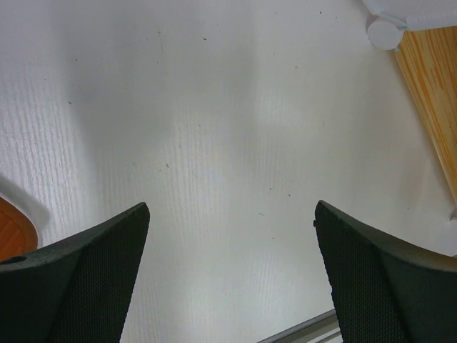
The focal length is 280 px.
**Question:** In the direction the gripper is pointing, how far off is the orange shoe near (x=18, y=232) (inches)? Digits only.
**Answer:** 0.3

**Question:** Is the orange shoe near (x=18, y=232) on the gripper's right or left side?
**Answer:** left

